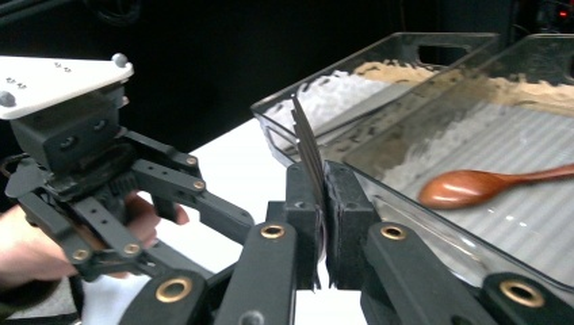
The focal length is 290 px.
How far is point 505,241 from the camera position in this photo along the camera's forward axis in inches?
8.42

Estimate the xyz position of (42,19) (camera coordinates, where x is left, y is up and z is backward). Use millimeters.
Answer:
(662, 392, -795)

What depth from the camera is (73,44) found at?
32.89 inches

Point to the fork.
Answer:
(306, 145)

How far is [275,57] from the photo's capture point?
111.1cm

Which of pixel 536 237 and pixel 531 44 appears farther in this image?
pixel 531 44

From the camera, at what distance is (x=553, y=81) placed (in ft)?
0.992

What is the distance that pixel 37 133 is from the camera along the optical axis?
13.5 cm

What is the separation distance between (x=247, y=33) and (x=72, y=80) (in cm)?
98.1

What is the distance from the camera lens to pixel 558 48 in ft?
0.942

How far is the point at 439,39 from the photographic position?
1.273 feet

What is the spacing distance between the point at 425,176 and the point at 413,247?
0.253 metres

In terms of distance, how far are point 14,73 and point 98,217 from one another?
3.01 inches

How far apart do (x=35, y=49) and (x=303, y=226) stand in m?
1.066

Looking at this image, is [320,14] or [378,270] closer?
[378,270]

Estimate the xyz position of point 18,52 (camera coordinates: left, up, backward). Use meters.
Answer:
(0.732, 0.305, -0.799)

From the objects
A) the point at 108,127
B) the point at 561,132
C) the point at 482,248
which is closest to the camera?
the point at 482,248

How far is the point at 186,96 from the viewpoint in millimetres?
1016
